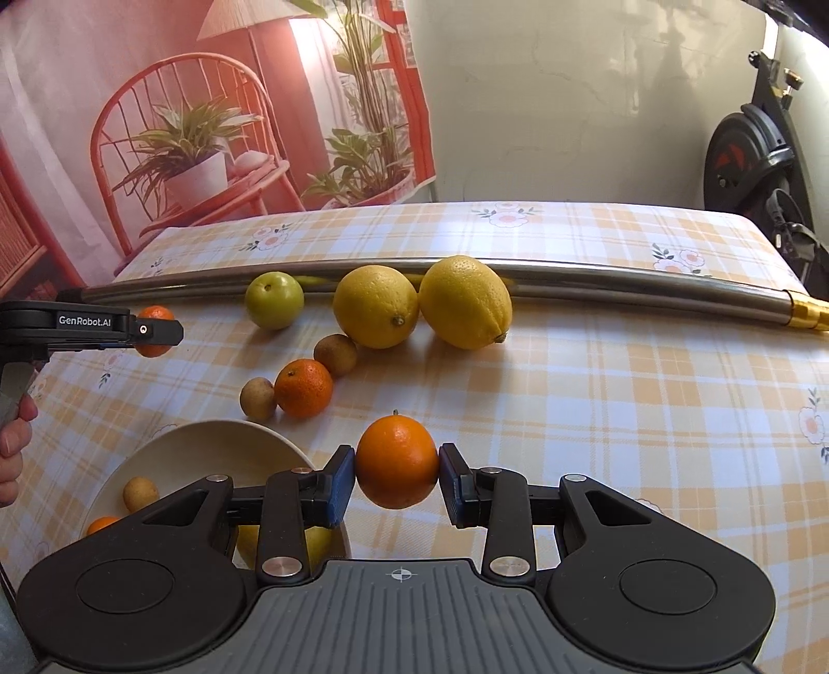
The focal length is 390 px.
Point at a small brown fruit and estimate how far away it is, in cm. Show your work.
Pixel: (335, 352)
Edges: (322, 339), (353, 368)
Size in pixels = sqrt((353 - 322)**2 + (368 - 339)**2) = 42 px
Physical size ~ 2.8 cm
Depth = focal length * physical size / size in pixels = 390 * 2.8 / 42 = 26.0 cm
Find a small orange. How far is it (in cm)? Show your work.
Pixel: (303, 387)
Edges: (283, 409), (325, 367)
Size in pixels = sqrt((325 - 283)**2 + (409 - 367)**2) = 59 px
Physical size ~ 3.8 cm
Depth = focal length * physical size / size in pixels = 390 * 3.8 / 59 = 25.1 cm
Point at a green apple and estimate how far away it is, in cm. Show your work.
Pixel: (274, 300)
Edges: (253, 321), (295, 279)
Size in pixels = sqrt((295 - 253)**2 + (321 - 279)**2) = 59 px
Physical size ~ 4.6 cm
Depth = focal length * physical size / size in pixels = 390 * 4.6 / 59 = 30.4 cm
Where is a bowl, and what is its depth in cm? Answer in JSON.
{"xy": [243, 450], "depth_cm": 21.6}
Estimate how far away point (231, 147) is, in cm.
68.3
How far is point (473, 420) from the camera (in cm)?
22.0
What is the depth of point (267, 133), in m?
0.726
